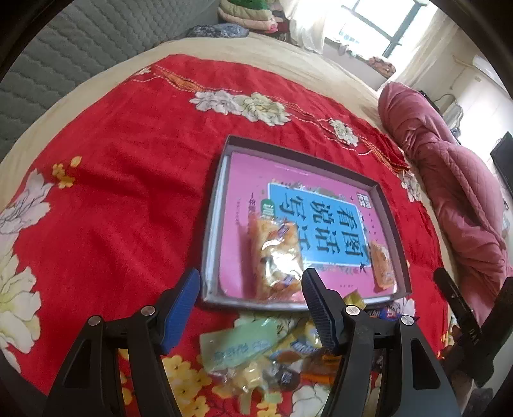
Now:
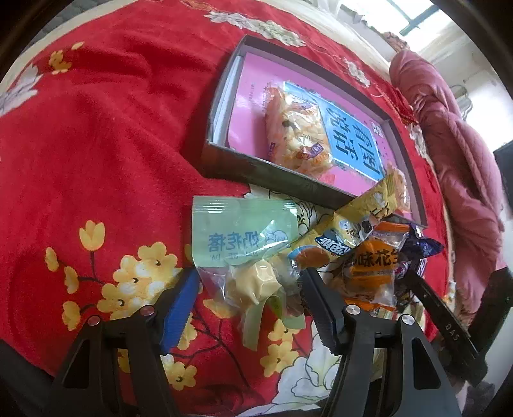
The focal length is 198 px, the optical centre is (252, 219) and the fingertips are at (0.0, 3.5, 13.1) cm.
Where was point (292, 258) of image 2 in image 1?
[273, 358]
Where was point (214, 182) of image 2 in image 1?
[212, 316]
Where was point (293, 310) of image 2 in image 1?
[274, 390]
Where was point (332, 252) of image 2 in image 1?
[303, 353]
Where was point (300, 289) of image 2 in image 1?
[278, 380]
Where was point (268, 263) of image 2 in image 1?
[255, 364]
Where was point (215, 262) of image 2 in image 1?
[218, 367]
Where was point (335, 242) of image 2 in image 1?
[305, 346]
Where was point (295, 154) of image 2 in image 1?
[270, 290]
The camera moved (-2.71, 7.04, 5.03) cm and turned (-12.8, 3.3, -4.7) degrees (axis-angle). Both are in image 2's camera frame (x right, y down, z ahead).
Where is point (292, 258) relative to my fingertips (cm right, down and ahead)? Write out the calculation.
Same point in image 1: (273, 358)
Lens distortion: too large to triangulate
Depth by eye ≈ 13.3 cm
Right of the camera = (x - centre x) * depth / focal length = (292 - 252) * 13.3 / 198 = 2.7 cm
Down from the camera = (y - centre y) * depth / focal length = (258 - 219) * 13.3 / 198 = 2.6 cm
From the fingertips = (right, down, depth) - fingertips = (2.7, 2.6, 13.3) - (0.0, 3.5, 13.1) = (2.7, -0.9, 0.2) cm
Between the fingers? maybe
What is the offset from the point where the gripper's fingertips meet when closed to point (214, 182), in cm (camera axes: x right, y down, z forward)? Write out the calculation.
Same point in image 1: (212, 316)
Lens distortion: too large to triangulate
Depth by eye ≈ 12.5 cm
Right of the camera = (x - centre x) * depth / focal length = (214 - 252) * 12.5 / 198 = -2.4 cm
Down from the camera = (y - centre y) * depth / focal length = (182 - 219) * 12.5 / 198 = -2.3 cm
From the fingertips = (right, down, depth) - fingertips = (-2.4, -2.3, 12.5) - (0.0, 3.5, 13.1) = (-2.4, -5.8, -0.6) cm
Between the fingers? no
